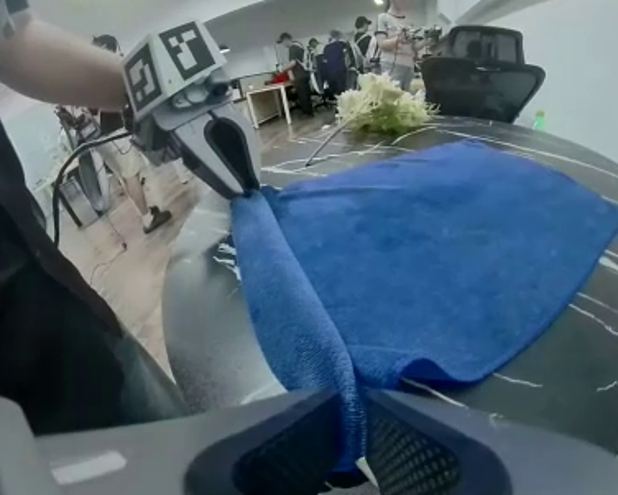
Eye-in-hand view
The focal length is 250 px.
- please estimate depth for pixel <521, 206>
- It's 204 millimeters away.
- depth of pixel <362, 83>
- About 461 millimeters.
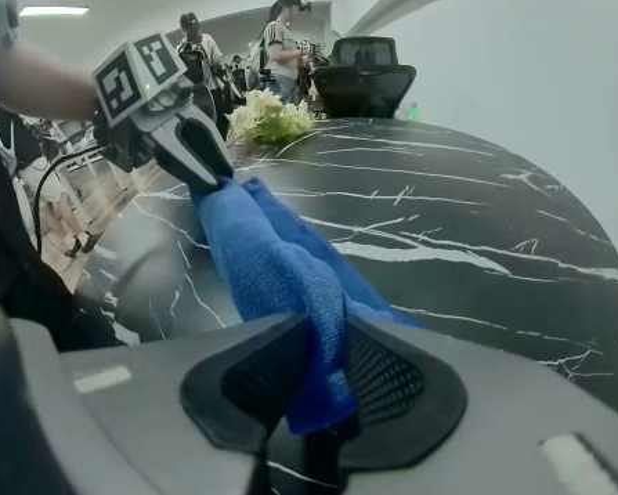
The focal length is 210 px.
- please estimate depth for pixel <227, 162>
- It's 269 millimeters away.
- depth of pixel <477, 188>
- About 229 millimeters.
